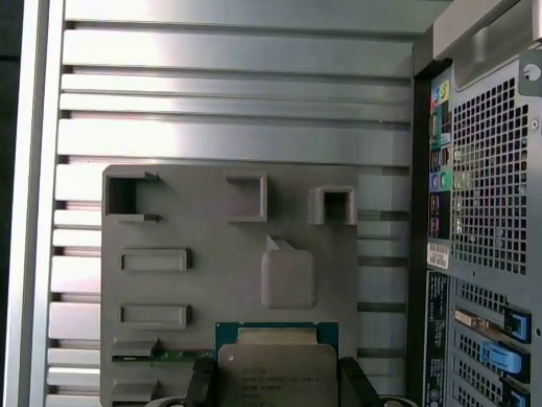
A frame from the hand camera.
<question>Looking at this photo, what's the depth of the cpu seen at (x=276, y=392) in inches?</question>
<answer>Around 5.6 inches</answer>
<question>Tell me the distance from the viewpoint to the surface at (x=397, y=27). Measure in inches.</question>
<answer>Around 14.4 inches</answer>
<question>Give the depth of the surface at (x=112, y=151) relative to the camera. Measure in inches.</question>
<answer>Around 14.0 inches</answer>
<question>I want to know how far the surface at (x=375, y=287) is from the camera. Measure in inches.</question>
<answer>Around 14.2 inches</answer>
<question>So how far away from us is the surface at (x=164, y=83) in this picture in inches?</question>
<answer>Around 14.1 inches</answer>
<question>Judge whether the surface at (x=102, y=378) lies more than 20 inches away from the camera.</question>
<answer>No</answer>
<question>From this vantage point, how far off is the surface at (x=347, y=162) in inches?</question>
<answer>Around 14.3 inches</answer>
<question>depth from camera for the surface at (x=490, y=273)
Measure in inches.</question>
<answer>Around 10.0 inches</answer>
